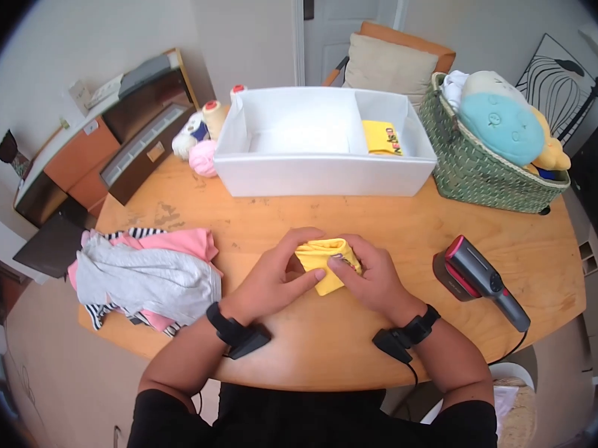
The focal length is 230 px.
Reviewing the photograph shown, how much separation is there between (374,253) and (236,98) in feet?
1.323

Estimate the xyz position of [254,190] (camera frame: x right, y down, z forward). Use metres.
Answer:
(-0.084, -0.062, 0.424)

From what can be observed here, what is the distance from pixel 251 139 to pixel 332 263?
14.16 inches

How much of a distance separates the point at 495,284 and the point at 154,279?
549mm

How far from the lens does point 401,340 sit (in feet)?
0.930

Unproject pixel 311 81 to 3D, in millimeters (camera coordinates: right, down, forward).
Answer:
(77, -974, 1357)

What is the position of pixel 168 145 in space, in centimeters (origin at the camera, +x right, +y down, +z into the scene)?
(-32.8, -19.5, 48.3)

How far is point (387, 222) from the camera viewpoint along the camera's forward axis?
16.21 inches

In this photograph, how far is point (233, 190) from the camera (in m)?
0.424

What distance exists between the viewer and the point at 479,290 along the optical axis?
28.2 centimetres

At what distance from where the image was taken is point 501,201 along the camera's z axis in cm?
37.3

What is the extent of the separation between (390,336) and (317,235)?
0.188 meters

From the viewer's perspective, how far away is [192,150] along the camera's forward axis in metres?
0.417

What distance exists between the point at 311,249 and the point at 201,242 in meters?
0.191

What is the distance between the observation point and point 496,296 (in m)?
0.261

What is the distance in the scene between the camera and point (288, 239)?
0.292m

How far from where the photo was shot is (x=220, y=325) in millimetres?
272
